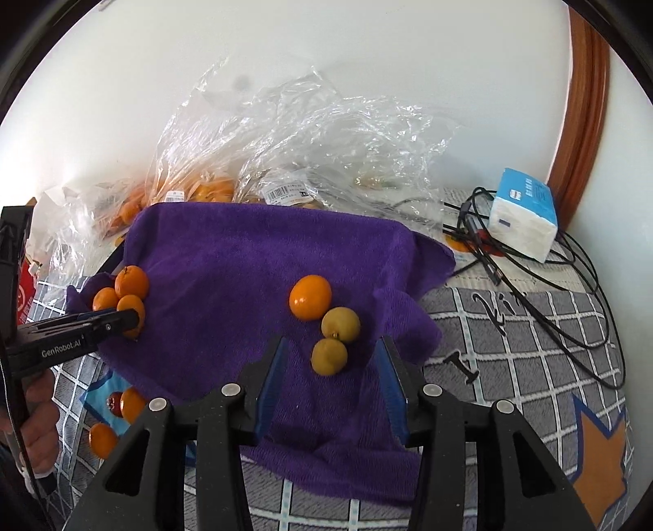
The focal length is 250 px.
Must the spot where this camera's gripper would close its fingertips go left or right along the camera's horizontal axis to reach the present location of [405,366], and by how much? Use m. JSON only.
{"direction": "right", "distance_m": 0.028}

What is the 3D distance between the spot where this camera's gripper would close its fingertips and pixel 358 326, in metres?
0.046

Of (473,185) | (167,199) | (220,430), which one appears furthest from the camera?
(473,185)

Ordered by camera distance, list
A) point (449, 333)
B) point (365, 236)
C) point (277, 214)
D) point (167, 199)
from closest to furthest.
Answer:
point (449, 333)
point (365, 236)
point (277, 214)
point (167, 199)

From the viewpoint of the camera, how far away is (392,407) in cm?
7.9

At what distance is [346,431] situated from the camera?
12.8 cm

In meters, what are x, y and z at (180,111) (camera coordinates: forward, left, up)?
(0.238, 0.204, 0.225)

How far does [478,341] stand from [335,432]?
130 mm

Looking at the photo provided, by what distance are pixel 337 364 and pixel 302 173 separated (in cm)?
21.2

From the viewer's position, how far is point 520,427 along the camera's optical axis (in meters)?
0.051

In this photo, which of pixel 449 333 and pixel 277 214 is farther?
pixel 277 214

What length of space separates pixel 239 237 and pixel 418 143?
233 mm

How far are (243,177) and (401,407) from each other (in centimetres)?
31.9

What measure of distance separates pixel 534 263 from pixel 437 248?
149 mm

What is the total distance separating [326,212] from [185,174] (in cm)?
25.0

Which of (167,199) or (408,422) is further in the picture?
(167,199)

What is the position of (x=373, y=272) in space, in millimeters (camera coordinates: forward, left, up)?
(219, -37, 5)

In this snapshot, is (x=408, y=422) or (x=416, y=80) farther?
(x=416, y=80)

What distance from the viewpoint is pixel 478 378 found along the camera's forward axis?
0.149 metres

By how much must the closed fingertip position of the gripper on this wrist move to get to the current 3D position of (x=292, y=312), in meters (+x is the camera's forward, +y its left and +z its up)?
(0.061, 0.031, 0.011)

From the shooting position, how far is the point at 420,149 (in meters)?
0.257

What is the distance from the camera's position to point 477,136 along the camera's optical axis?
0.962 ft

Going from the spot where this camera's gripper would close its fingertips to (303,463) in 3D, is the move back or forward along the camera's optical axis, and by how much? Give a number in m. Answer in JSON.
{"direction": "back", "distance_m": 0.027}

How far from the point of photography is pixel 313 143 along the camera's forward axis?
27.7 cm

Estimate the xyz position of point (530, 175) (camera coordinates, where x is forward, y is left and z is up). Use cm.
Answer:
(31.4, -35.4, 18.3)

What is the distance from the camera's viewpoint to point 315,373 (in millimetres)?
167

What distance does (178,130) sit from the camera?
27.5cm
